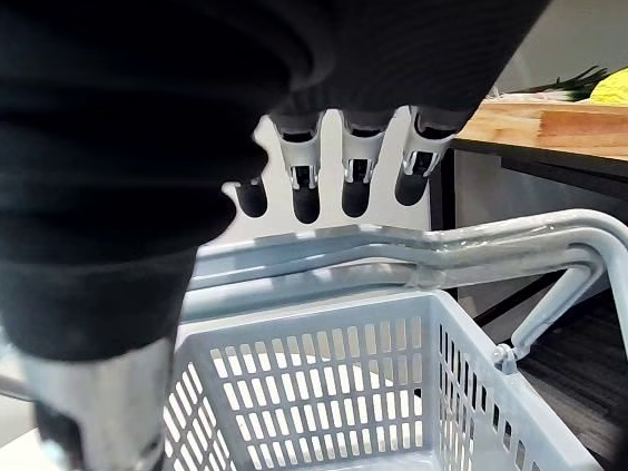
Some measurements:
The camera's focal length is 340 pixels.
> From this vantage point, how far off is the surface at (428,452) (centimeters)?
35.9 centimeters
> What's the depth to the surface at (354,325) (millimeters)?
324 millimeters
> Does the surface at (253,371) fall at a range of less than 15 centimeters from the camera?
No
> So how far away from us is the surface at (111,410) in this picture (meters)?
0.070 meters
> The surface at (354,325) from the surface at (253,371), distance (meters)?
0.111 meters
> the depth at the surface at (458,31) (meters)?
0.065 meters
